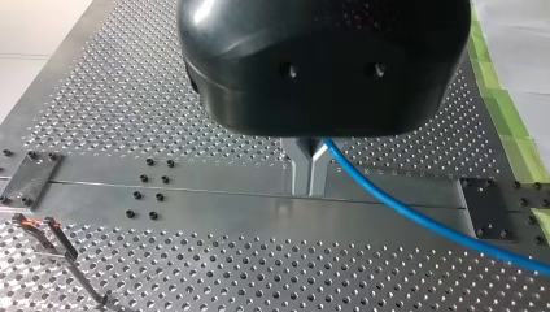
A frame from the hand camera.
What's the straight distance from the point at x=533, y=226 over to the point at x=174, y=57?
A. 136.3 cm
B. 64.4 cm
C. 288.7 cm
B
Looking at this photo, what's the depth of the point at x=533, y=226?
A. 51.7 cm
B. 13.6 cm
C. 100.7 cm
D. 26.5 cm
A
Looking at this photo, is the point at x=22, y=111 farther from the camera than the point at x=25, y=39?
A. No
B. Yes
A
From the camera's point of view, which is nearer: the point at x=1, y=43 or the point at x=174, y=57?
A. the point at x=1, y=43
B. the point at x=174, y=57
B
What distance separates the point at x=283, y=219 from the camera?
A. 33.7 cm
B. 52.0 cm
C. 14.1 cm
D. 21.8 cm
B
